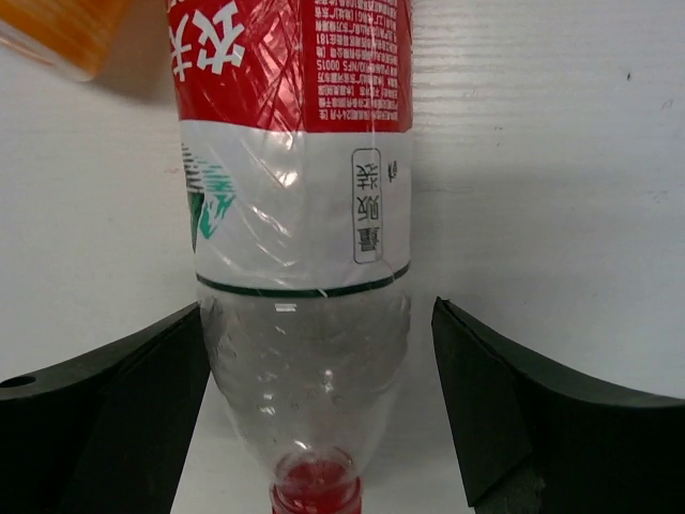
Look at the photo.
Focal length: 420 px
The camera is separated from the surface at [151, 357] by 3.8 in.
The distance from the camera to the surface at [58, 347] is 7.1 in.
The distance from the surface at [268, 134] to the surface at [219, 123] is 0.4 in.
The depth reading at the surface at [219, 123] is 3.6 in.
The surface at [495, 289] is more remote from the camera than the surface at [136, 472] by 2.7 in.
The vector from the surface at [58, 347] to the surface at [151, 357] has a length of 4.6 in.
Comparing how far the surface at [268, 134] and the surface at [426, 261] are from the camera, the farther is the surface at [426, 261].
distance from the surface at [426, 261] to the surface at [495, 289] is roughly 1.1 in
